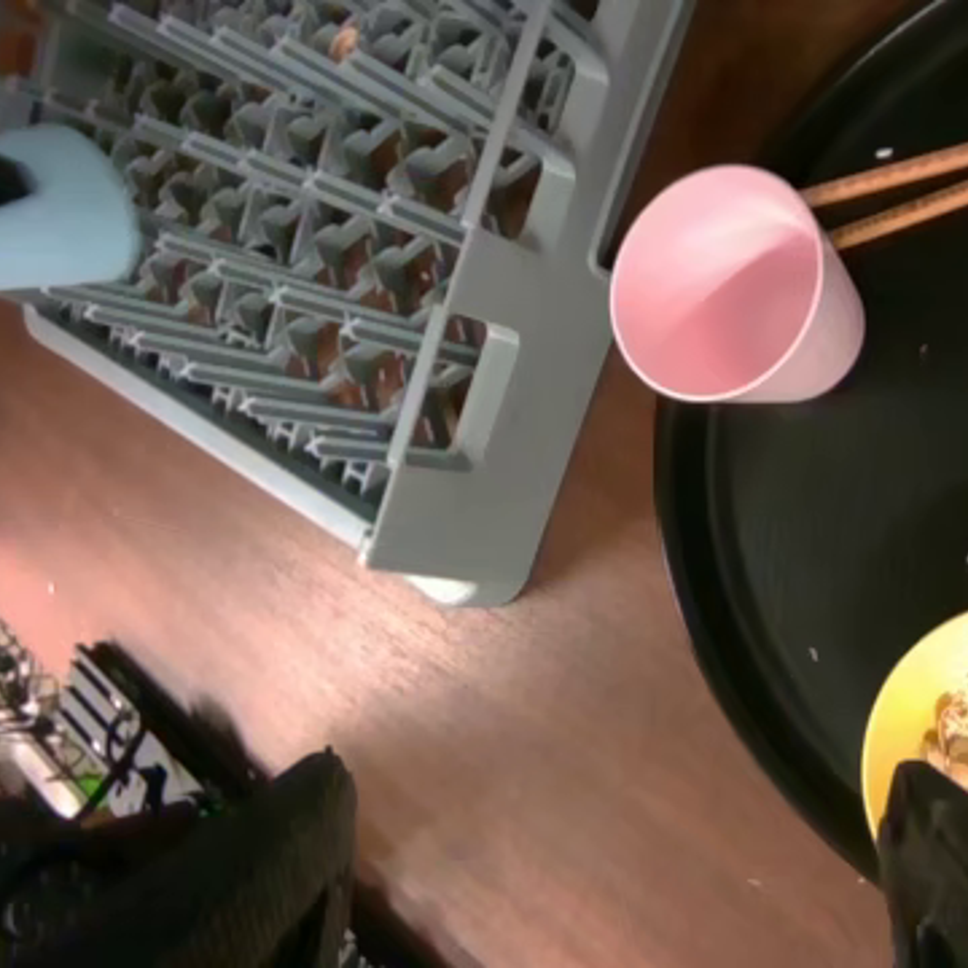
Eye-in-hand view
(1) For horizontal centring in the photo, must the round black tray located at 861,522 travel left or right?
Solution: left
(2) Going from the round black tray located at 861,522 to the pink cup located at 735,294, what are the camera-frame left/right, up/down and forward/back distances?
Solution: left 5.2 centimetres / up 8.6 centimetres / back 1.6 centimetres
